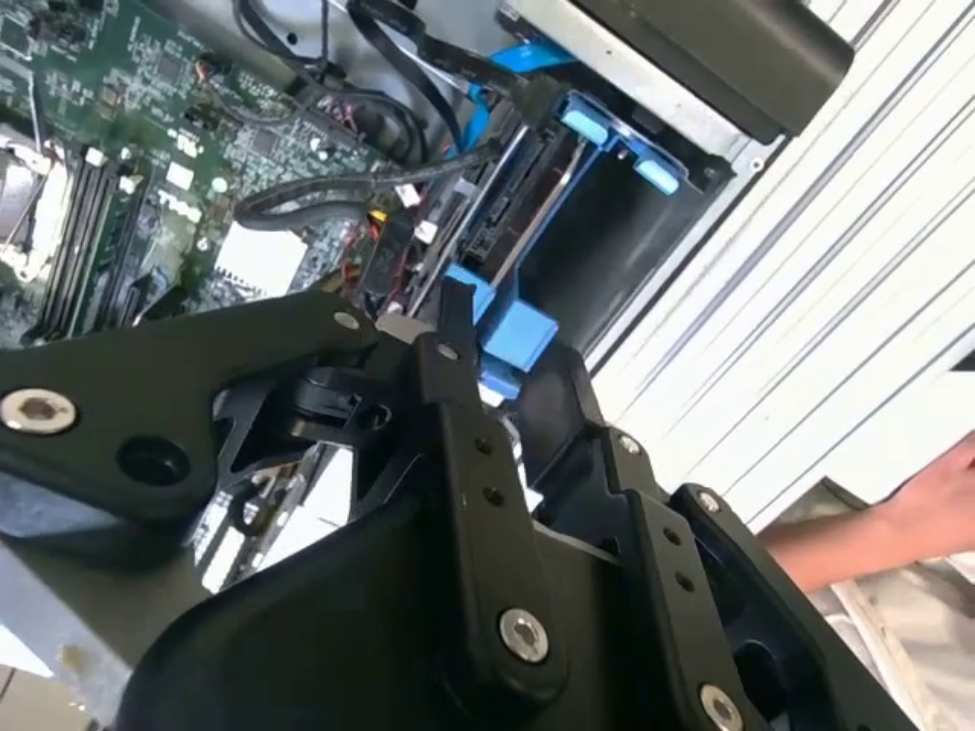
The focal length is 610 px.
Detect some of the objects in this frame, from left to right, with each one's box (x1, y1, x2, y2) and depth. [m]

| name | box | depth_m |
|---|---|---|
| green circuit board | [0, 0, 384, 335] | 0.333 |
| black cable | [200, 75, 315, 128] | 0.338 |
| black cable | [227, 481, 270, 538] | 0.442 |
| black cable | [233, 0, 428, 161] | 0.325 |
| black cable | [235, 142, 500, 230] | 0.202 |
| black cable | [347, 0, 463, 149] | 0.231 |
| blue cable | [462, 41, 576, 151] | 0.194 |

